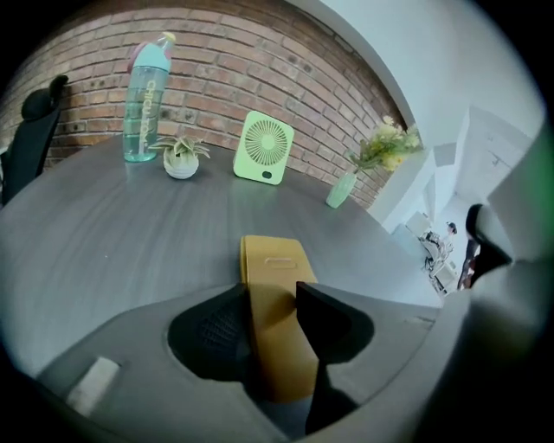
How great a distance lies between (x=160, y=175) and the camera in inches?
7.57

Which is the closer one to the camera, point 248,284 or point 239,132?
point 248,284

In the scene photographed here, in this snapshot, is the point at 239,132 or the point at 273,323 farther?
the point at 239,132

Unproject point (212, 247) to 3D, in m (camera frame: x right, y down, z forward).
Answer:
(-0.072, 0.031, 0.139)

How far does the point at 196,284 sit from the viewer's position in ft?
0.333

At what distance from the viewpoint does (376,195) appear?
1000 millimetres

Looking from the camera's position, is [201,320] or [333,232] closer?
[201,320]

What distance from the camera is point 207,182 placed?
0.237m

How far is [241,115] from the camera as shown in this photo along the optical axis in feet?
1.364

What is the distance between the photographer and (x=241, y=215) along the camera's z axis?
0.202m

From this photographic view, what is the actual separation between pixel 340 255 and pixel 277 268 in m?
0.157

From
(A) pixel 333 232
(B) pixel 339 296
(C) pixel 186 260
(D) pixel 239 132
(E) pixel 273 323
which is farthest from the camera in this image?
(D) pixel 239 132

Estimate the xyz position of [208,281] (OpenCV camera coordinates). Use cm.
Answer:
(-6.4, 5.8, 10.8)

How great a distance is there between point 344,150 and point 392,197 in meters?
0.696

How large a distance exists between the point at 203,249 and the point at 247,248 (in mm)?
50

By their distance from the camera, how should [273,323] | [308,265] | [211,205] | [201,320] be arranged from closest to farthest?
1. [201,320]
2. [273,323]
3. [308,265]
4. [211,205]

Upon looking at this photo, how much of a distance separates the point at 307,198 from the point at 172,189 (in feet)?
1.106

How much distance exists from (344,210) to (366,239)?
147mm

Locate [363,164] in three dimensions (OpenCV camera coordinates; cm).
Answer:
(26.4, -16.5, 33.0)

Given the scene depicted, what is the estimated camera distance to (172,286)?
0.292 feet

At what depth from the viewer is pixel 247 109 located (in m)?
0.407

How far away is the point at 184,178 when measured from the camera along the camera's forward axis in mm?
213

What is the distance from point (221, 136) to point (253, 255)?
0.520m
